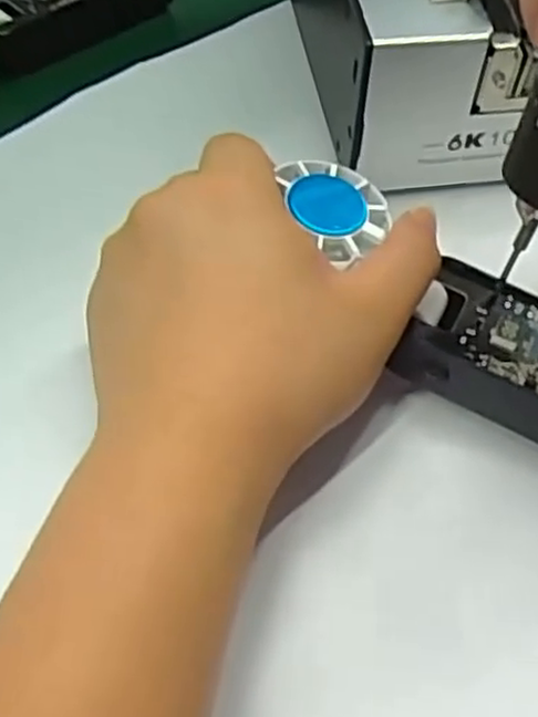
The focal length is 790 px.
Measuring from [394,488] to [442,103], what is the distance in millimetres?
155

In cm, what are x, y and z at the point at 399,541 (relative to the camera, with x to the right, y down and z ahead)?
(4.3, 6.0, 25.8)

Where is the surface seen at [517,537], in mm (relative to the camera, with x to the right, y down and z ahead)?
(81, 58, 257)

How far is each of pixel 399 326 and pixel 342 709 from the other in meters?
0.114

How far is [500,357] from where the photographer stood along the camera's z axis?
267 mm

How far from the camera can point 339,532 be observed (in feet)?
0.855

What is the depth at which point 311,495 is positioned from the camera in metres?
0.273

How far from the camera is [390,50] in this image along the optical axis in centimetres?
28.8

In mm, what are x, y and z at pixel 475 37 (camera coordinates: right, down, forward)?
(77, -119, 288)

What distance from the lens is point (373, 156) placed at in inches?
13.01

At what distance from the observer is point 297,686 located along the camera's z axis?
233mm

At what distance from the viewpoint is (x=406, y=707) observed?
0.231 m

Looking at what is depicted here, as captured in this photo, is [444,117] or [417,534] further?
[444,117]

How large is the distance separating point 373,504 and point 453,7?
19.0cm

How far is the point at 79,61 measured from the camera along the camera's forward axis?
17.18 inches

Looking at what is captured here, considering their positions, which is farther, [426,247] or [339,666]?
[426,247]

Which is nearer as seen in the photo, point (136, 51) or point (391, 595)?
point (391, 595)

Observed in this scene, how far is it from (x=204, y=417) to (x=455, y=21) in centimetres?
18.5

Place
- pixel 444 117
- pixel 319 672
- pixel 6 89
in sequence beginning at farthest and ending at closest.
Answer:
1. pixel 6 89
2. pixel 444 117
3. pixel 319 672

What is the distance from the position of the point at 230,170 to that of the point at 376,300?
6.4cm

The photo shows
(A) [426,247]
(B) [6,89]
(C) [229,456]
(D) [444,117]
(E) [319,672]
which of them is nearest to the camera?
(C) [229,456]

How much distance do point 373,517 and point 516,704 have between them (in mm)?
69

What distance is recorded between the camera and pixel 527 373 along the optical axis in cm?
26.2
